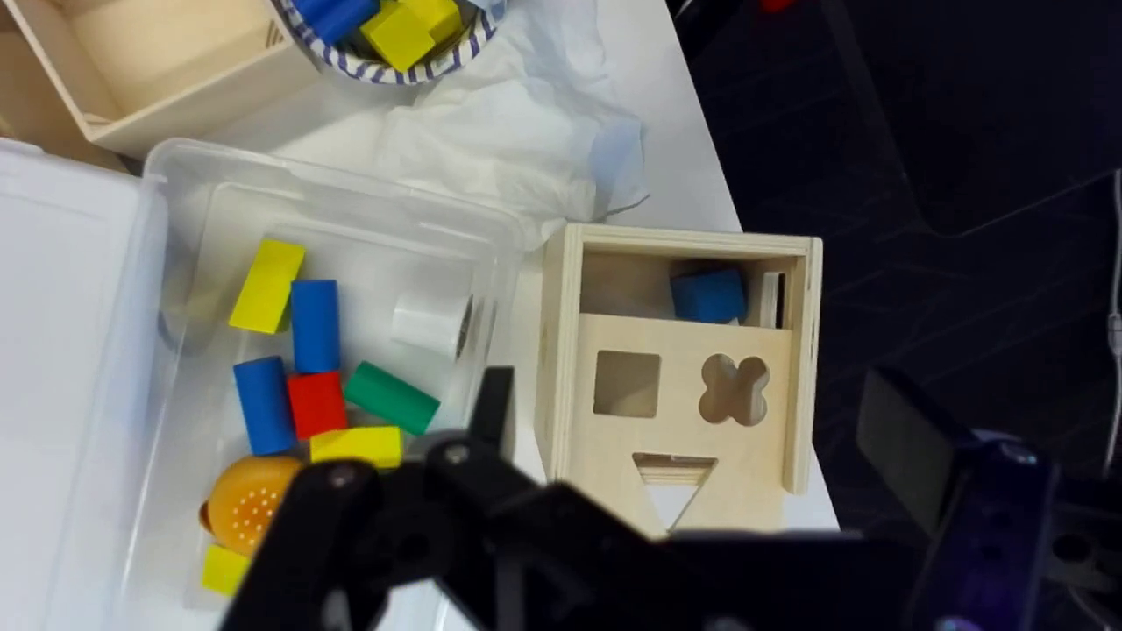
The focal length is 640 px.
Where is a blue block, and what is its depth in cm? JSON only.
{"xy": [259, 375], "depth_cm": 41.3}
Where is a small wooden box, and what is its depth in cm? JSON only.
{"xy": [641, 386], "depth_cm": 35.7}
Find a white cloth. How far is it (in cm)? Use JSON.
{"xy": [515, 138], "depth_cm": 41.8}
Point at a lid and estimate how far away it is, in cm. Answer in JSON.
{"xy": [80, 299], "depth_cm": 36.1}
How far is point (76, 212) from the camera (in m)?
0.353
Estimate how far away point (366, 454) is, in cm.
43.5
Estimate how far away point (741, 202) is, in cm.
124.6
